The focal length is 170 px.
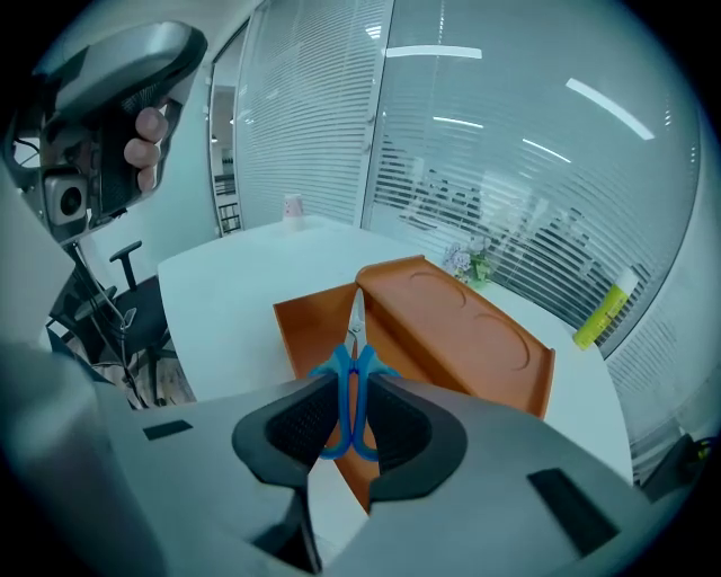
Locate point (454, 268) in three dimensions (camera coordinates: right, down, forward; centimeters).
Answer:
(23.0, -4.6, 37.6)

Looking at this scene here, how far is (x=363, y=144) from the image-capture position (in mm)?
449

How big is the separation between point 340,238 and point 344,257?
0.12 metres

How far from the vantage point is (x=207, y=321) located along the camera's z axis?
0.662ft

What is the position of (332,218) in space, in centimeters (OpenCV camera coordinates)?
(-10.3, -27.8, 64.5)

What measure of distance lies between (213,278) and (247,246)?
14.7cm

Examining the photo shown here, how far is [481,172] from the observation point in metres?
0.34

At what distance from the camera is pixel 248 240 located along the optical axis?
41.8 cm

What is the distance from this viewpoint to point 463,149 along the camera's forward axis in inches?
13.15

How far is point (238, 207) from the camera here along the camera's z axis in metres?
1.01

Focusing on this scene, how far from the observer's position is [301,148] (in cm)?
57.3

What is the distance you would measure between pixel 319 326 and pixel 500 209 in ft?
1.72

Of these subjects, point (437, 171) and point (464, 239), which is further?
point (464, 239)

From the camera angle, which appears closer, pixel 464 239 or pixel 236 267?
pixel 236 267

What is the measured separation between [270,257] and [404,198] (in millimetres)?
424

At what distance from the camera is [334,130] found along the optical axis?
1.554 feet

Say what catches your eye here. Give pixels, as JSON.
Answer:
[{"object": "scissors", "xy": [354, 352]}]

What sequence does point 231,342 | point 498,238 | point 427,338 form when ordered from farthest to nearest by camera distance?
point 498,238 → point 231,342 → point 427,338
